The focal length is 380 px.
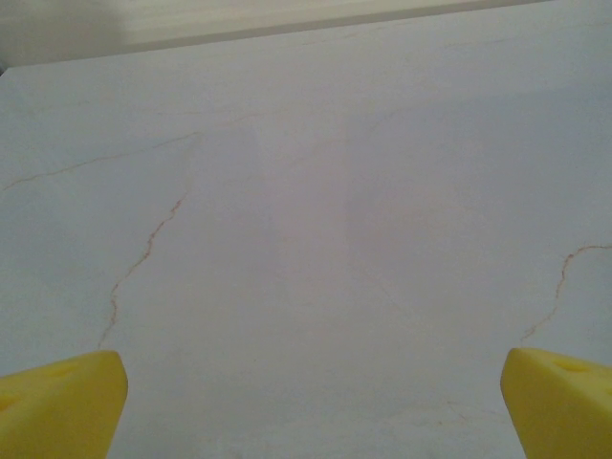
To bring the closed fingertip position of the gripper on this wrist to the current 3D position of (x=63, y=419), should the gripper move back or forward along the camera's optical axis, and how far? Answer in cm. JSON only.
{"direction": "back", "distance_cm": 2.1}

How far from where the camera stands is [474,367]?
150mm

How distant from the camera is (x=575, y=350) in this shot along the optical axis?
150 mm

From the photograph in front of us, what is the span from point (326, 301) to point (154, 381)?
3.21 inches

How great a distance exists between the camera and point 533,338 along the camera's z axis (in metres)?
0.15

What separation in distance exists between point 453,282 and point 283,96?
198mm

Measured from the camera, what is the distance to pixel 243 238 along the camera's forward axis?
205mm

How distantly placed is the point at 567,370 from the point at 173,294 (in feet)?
0.53

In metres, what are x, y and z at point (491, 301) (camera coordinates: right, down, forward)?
(0.083, 0.033, 0.167)

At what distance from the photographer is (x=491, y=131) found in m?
0.24

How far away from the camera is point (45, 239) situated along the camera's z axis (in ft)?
0.72

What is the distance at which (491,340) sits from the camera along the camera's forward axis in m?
0.16

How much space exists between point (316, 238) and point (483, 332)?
0.09 meters

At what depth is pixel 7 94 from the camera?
34.6 centimetres

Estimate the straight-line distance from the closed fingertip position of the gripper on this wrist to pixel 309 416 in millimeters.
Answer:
62

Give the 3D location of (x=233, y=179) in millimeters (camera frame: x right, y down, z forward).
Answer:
(-46, -31, 237)

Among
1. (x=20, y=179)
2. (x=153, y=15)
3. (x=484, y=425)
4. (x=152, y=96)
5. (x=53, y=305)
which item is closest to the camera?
(x=484, y=425)

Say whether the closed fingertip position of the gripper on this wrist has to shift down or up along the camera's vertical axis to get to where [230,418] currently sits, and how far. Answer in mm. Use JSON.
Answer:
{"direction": "down", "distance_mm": 39}

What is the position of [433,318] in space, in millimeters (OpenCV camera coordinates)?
(56, 40, 165)

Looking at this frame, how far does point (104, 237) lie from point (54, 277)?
0.107 feet

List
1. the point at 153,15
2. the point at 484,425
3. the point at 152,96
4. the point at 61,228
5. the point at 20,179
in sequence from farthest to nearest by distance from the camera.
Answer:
the point at 153,15, the point at 152,96, the point at 20,179, the point at 61,228, the point at 484,425

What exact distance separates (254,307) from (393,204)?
0.313 ft

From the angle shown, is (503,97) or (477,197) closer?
(477,197)

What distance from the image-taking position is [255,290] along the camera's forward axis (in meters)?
0.18

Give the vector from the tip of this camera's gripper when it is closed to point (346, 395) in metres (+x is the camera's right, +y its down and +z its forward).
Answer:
(0.014, 0.031, 0.054)

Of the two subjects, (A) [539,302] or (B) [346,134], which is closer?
(A) [539,302]
